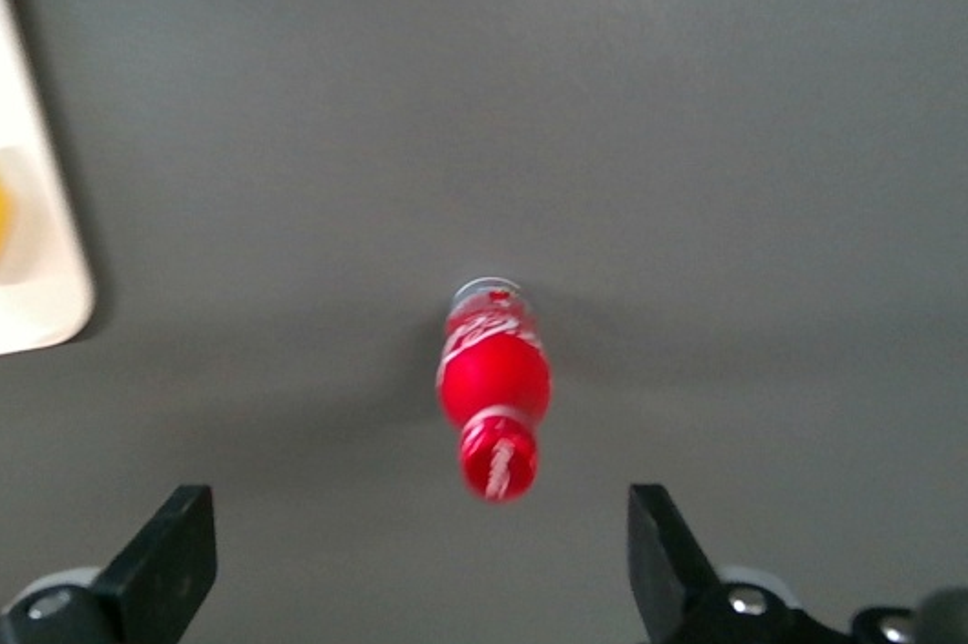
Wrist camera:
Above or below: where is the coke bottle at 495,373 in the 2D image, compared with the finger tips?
above
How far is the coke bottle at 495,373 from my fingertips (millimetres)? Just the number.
128
